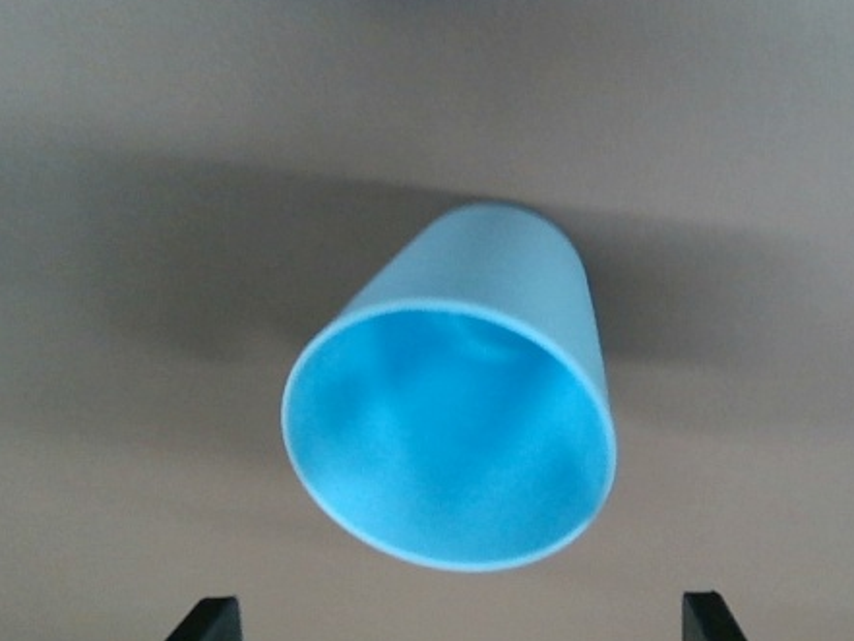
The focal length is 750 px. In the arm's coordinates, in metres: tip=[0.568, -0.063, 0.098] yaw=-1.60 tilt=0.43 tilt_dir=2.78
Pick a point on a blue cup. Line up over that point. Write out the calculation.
Blue cup: pixel (446, 419)
Where the gripper would land: (498, 463)
Error right in the picture ≈ -0.019 m
Error up in the picture ≈ -0.002 m
Picture right, in the arm's axes = (cos(yaw), sin(yaw)) = (cos(-1.60), sin(-1.60)) = (-0.029, -1.000)
Picture up, in the arm's axes = (-sin(yaw), cos(yaw)) = (1.000, -0.029)
Move = error right × picture right + error up × picture up = -0.019 × (-0.029, -1.000) + (-0.002) × (1.000, -0.029) = (-0.001, 0.019) m
New position = tip + move = (0.568, -0.063) + (-0.001, 0.019) = (0.567, -0.044) m
Length of the move = √((-0.001)² + 0.019²) = 0.019 m
Lined up already (within 0.02 m)? 0.019 < 0.02, so yes
